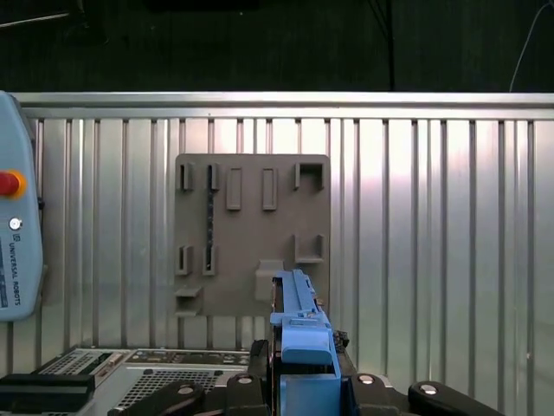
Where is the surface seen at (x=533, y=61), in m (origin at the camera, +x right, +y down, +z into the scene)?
(0.974, -0.572, 1.285)

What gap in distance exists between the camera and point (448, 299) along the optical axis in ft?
1.517

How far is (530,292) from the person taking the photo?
1.512ft

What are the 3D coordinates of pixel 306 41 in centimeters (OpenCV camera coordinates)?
(11.1, -63.8, 127.3)

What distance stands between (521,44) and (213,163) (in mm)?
1439

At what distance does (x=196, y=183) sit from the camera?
0.455 metres

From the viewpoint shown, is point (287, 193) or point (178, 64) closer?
point (287, 193)

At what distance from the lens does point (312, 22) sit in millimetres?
1274

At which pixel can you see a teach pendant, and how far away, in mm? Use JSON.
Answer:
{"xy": [18, 217], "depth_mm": 427}

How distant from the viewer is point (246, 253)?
1.496 ft

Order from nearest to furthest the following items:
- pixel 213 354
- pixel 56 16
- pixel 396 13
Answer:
pixel 213 354 < pixel 56 16 < pixel 396 13

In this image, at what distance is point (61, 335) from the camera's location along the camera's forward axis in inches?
18.33

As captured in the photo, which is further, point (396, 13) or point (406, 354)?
point (396, 13)

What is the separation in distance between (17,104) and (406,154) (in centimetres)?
51.7

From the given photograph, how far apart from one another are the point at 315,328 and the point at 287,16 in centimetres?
138.0

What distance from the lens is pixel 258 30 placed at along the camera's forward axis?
127.5cm

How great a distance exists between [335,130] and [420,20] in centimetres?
112.0

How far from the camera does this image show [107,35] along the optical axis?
4.216 feet

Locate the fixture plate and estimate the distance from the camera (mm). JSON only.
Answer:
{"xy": [251, 234], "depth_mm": 455}
